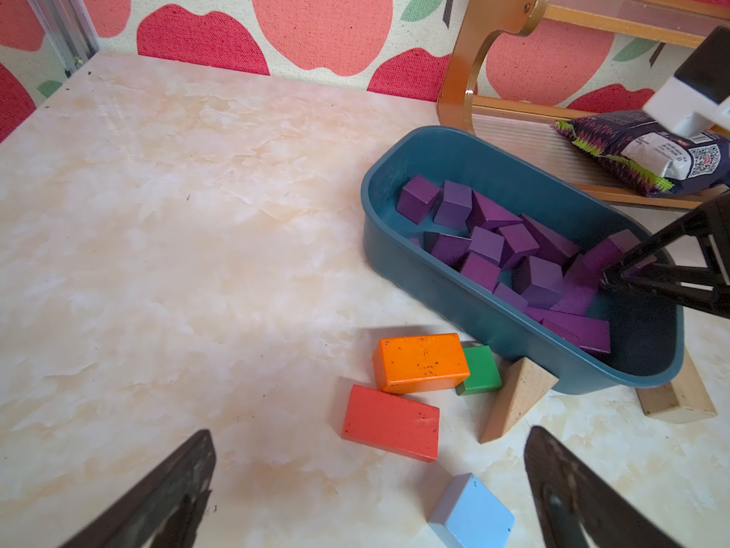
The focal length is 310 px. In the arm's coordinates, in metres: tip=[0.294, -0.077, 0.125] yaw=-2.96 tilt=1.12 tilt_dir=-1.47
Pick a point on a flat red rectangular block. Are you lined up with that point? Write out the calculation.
Flat red rectangular block: pixel (390, 423)
Going straight down, the gripper lands at: (335, 476)
Gap right in the picture ≈ 0.031 m
Gap up in the picture ≈ 0.026 m
Picture right, in the arm's axes = (cos(yaw), sin(yaw)) = (cos(-2.96), sin(-2.96)) = (-0.984, -0.181)
Picture up, in the arm's axes = (-sin(yaw), cos(yaw)) = (0.181, -0.984)
Move = gap right · picture right + gap up · picture up = 0.031 · (-0.984, -0.181) + 0.026 · (0.181, -0.984) = (-0.026, -0.031) m
New position = tip + move = (0.294, -0.077) + (-0.026, -0.031) = (0.268, -0.108) m
Distance to move = √((-0.026)² + (-0.031)²) = 0.040 m
Lined up (within 0.02 m)? 0.040 ≥ 0.02, so no
